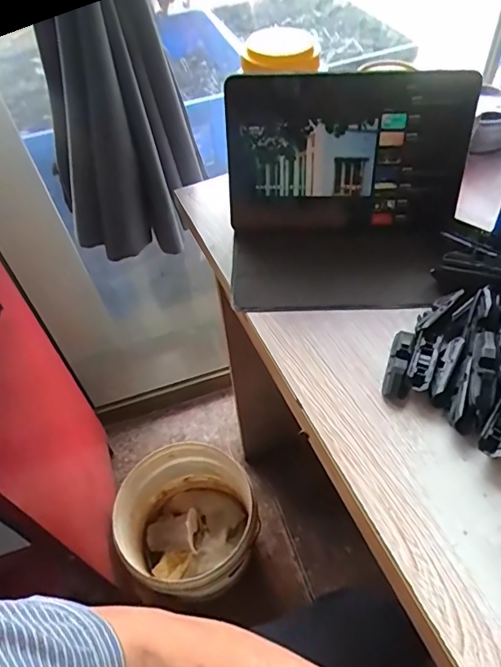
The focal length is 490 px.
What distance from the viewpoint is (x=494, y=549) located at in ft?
1.174

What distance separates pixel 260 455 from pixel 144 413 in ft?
1.079

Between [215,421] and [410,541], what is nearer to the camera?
[410,541]

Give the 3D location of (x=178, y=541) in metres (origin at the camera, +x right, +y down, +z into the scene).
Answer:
(-0.152, 0.438, 1.028)

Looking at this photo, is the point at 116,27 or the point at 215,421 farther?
the point at 215,421

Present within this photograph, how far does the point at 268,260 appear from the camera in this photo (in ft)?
1.901

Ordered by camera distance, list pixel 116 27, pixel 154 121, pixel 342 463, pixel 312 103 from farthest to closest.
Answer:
pixel 154 121
pixel 116 27
pixel 312 103
pixel 342 463

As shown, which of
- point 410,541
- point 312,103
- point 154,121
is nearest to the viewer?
point 410,541

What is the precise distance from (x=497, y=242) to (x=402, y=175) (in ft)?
0.413

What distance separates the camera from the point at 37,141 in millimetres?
978

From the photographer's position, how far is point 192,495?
1.132m

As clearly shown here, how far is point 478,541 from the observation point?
0.362 m

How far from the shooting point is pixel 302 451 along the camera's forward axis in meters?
1.092

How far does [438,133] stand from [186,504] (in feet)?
3.070

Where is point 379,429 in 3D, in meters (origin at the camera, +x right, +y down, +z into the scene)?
(0.112, 0.083, 0.423)

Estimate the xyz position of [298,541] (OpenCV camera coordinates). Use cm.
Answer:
(10.6, 46.4, 109.1)

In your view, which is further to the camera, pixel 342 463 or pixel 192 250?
pixel 192 250

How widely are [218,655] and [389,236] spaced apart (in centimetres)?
45.0

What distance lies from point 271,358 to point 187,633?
10.06 inches

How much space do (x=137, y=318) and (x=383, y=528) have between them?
3.292 feet

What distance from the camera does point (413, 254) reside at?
56.1 cm

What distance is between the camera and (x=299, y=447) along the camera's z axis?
109.9cm

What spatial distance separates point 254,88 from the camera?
0.510m
